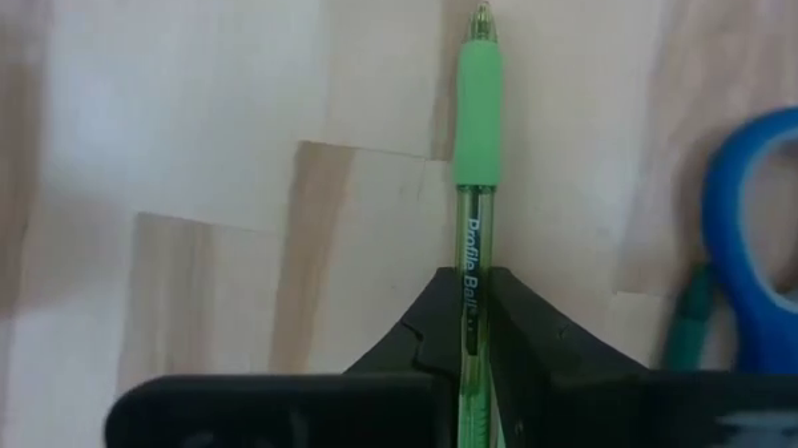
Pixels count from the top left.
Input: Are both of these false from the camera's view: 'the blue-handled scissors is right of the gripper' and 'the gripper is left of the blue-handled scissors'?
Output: No.
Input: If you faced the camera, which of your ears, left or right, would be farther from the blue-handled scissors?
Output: Right.
